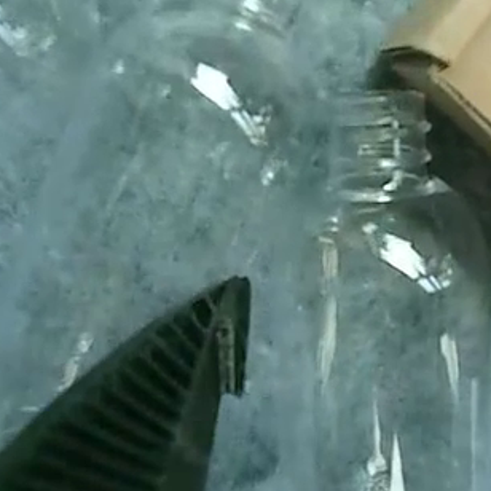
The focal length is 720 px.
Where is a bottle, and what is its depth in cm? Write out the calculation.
Position in the image: (388, 451)
Edges: (312, 313), (488, 332)
Size in the image = √((488 - 312)² + (332 - 313)²) = 177 px
True size ≈ 3.9 cm
Distance = focal length × true size / size in the image = 720 × 3.9 / 177 = 15.9 cm
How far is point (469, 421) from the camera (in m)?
0.160
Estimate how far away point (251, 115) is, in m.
0.149
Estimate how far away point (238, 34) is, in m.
0.146
